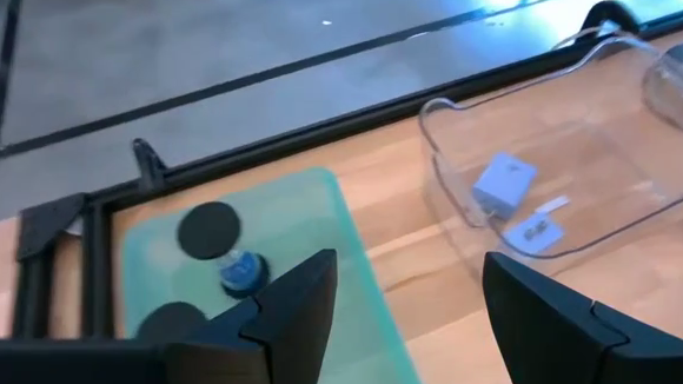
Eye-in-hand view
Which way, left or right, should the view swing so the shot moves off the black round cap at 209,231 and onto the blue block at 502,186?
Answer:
right
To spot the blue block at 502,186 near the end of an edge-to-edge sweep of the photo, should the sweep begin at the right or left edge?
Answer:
left
